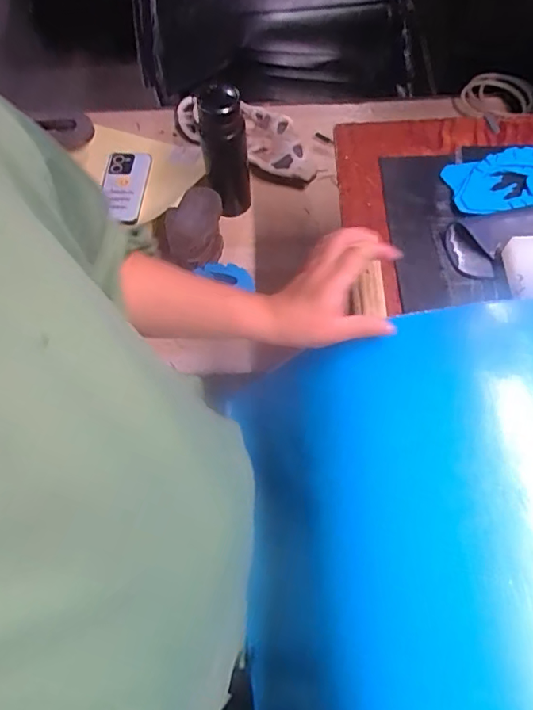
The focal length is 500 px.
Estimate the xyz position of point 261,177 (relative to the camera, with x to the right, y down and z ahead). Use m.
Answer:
(-0.010, -0.337, 0.945)

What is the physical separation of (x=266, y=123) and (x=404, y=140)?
42.5cm

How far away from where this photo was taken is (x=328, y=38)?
3.810 ft

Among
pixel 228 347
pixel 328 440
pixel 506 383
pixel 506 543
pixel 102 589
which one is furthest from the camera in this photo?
pixel 228 347

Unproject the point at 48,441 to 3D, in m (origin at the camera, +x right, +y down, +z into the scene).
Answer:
(-0.089, 0.035, 0.203)

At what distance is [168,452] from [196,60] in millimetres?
1200

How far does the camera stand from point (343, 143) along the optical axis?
0.64m

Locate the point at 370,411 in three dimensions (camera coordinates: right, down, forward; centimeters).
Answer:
(9.7, 5.3, 46.2)

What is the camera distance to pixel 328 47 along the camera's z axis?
114.0 cm

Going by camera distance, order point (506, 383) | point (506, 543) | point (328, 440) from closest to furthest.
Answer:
point (506, 543) → point (506, 383) → point (328, 440)

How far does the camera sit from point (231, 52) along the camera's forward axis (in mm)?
1123

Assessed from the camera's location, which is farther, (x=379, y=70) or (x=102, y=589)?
(x=379, y=70)

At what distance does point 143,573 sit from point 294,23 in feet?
4.28

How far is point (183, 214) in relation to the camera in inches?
33.06

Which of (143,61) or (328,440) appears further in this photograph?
(143,61)

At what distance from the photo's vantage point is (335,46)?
3.755 feet

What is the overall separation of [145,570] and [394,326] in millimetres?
321

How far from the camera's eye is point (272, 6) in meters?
1.24

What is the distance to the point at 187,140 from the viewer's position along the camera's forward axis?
100.8 centimetres

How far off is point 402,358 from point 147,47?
1.14 meters

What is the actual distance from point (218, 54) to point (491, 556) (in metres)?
1.18

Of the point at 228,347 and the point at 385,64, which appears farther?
the point at 385,64

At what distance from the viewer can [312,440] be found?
19.77 inches
